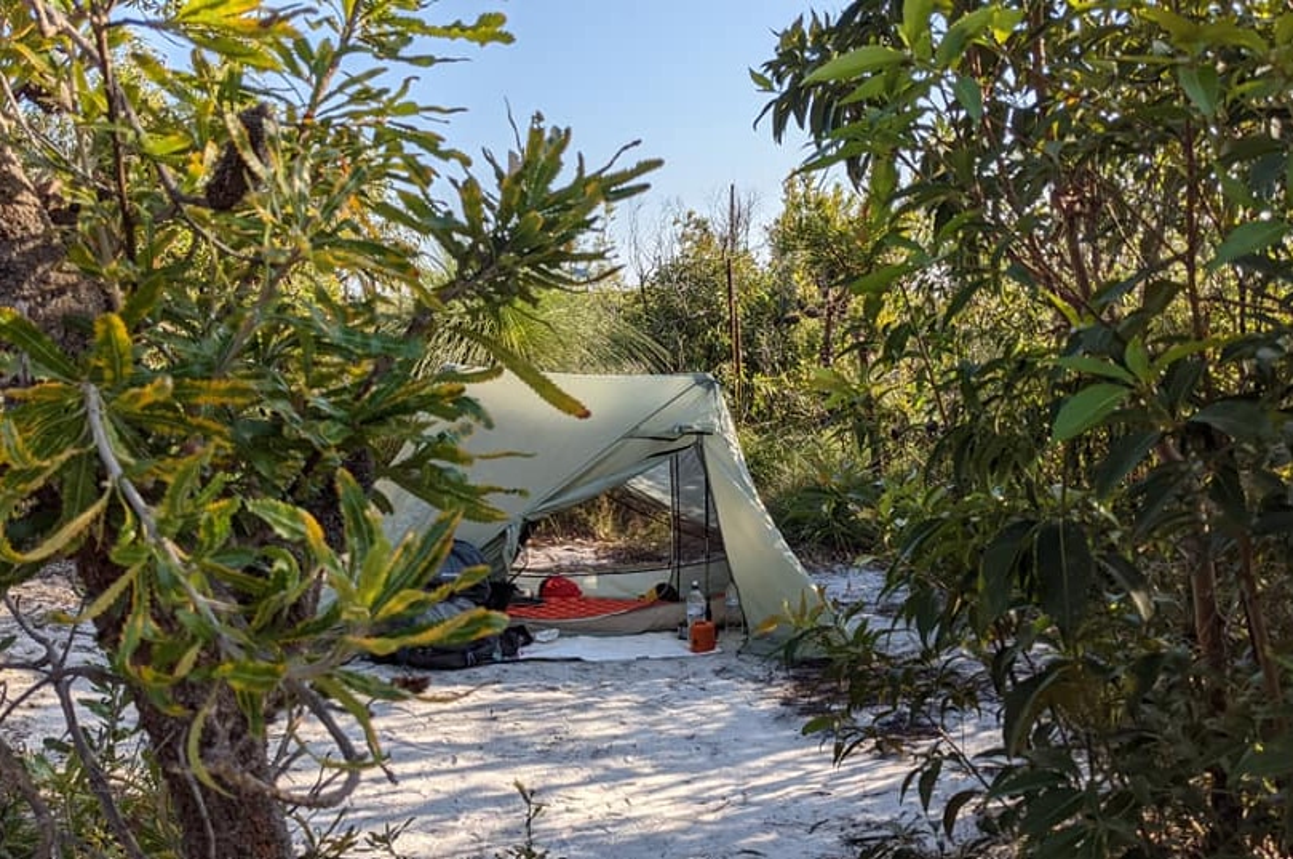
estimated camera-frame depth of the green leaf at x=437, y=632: 1.63 m
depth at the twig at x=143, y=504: 1.66 m
